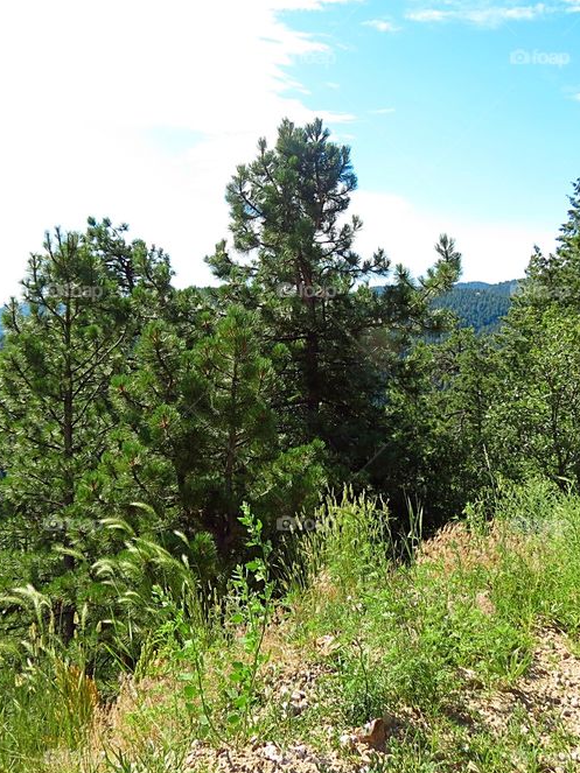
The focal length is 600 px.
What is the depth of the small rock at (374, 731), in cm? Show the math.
Edges: (355, 734), (388, 734)
True size ≈ 15.7 cm
Size in the image = 388 - 355 = 33 px
Distance = focal length × true size / size in the image = 600 × 15.7 / 33 = 285.5 cm
